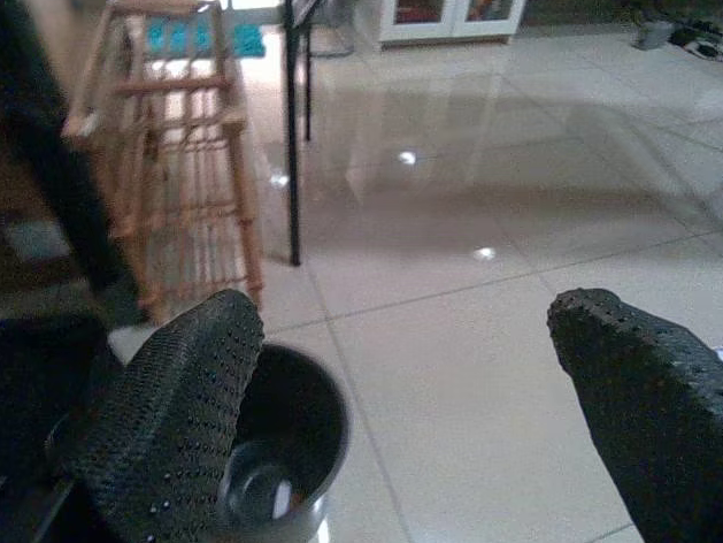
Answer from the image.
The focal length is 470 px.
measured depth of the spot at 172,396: 2.5 in
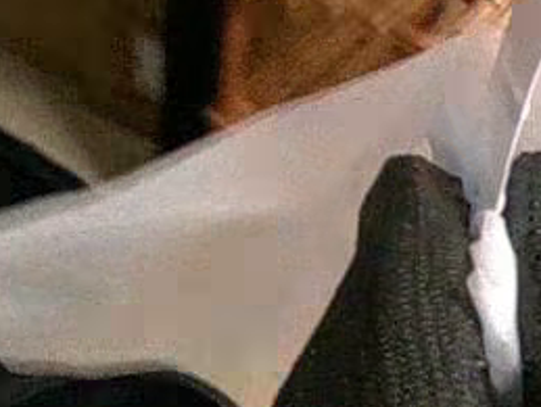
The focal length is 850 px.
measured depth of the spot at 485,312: 2.6 in
